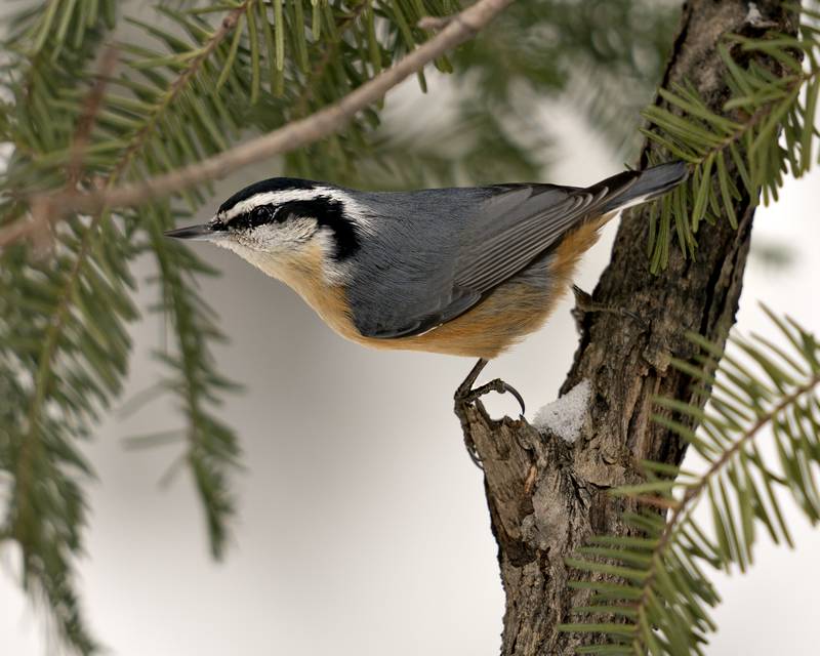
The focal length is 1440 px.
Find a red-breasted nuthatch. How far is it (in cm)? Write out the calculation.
Position in the image: (424, 252)
Opposite edges: (170, 236), (683, 178)
Size in pixels = sqrt((683 - 170)^2 + (236 - 178)^2) = 516 px
True size ≈ 11.1 cm
Distance = focal length * true size / size in pixels = 1440 * 11.1 / 516 = 31.0 cm
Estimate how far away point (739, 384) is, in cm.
20.4
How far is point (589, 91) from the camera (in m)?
0.315
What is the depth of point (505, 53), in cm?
30.1
